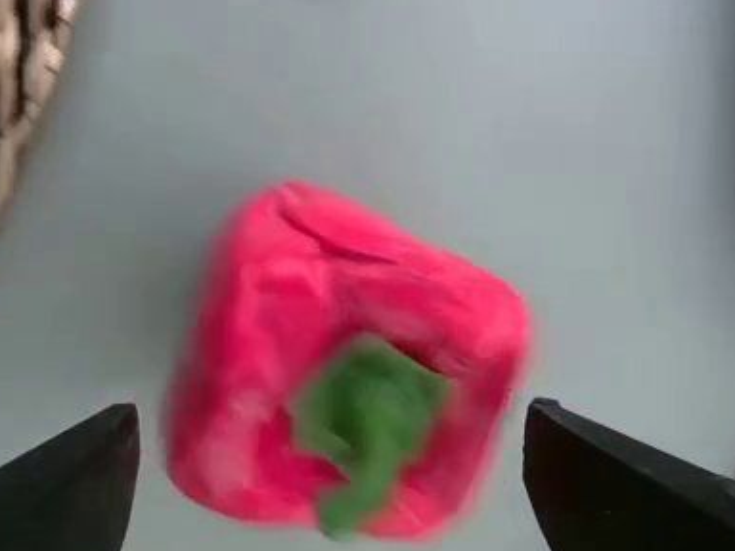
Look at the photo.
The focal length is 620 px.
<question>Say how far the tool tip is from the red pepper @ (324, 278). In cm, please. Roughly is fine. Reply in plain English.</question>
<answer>About 3cm.</answer>
